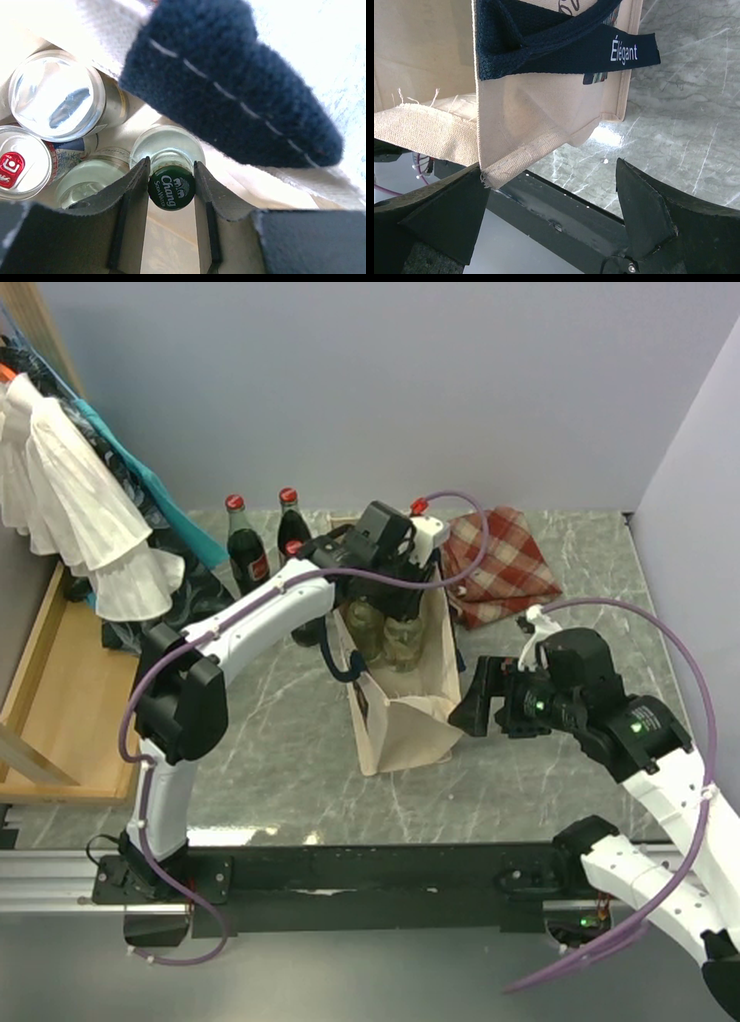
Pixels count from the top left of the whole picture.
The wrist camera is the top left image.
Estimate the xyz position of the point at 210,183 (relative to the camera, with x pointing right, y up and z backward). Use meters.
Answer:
(0.013, -0.021, -0.105)

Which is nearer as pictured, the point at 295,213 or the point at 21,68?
the point at 295,213

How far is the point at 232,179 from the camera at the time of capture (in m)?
0.305

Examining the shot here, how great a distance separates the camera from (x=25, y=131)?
144 millimetres

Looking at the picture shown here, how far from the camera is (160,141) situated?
171 mm

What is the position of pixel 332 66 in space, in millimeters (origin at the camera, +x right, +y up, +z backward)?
(209, 101, -309)

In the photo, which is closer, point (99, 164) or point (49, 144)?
point (49, 144)

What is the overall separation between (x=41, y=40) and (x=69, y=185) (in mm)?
102

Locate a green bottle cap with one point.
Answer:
(171, 188)

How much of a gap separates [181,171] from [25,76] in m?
0.102

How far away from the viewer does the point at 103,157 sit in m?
0.208

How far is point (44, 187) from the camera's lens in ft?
0.505

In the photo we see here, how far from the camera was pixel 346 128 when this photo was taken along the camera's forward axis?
0.324 meters

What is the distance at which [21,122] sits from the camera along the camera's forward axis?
0.127 meters

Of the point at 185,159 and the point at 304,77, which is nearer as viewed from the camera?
the point at 185,159

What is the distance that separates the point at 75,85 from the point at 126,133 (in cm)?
15.4

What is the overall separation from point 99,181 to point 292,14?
0.312 metres

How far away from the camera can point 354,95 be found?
31.9cm
